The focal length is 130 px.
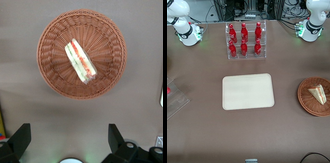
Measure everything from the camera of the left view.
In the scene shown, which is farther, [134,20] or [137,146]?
[134,20]

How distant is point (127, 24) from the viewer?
446 millimetres

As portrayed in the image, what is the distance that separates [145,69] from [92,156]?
47.3 centimetres

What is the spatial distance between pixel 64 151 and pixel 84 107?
10.30 inches

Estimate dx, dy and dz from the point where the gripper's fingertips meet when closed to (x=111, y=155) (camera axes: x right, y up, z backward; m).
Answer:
(0.034, 0.006, 0.077)

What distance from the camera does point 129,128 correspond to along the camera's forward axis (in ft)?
1.915

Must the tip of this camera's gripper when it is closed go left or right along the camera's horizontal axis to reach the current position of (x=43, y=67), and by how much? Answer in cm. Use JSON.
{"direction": "left", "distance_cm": 11.7}

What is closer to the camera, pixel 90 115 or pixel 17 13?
pixel 17 13

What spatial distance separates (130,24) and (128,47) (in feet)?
0.249

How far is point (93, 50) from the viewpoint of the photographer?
454 millimetres

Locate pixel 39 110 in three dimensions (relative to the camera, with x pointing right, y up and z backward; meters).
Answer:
(-0.180, -0.125, -0.562)

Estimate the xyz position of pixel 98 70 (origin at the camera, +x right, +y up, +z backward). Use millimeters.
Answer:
(64, 40, -484)

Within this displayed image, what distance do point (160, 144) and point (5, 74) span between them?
0.735 meters

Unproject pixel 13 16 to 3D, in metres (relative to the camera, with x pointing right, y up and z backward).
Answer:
(-0.231, 0.221, -0.443)

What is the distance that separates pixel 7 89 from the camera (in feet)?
1.744

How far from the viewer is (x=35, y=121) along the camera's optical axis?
58.0cm

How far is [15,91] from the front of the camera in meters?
0.535

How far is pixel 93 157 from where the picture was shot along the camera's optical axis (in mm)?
643

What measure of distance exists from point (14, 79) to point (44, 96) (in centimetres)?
13.7

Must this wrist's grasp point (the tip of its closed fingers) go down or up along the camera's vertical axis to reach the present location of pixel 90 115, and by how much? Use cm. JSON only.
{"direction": "down", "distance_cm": 8.9}

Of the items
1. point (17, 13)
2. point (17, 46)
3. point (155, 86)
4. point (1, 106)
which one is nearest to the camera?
point (17, 13)

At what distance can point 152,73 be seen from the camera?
0.499 metres

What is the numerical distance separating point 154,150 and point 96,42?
39.7 cm

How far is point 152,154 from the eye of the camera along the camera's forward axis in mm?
92

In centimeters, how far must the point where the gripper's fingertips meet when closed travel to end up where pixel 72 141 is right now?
50.6

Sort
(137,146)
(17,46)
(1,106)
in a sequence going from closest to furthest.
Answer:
1. (137,146)
2. (17,46)
3. (1,106)

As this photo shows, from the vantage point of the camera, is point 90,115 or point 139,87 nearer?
point 139,87
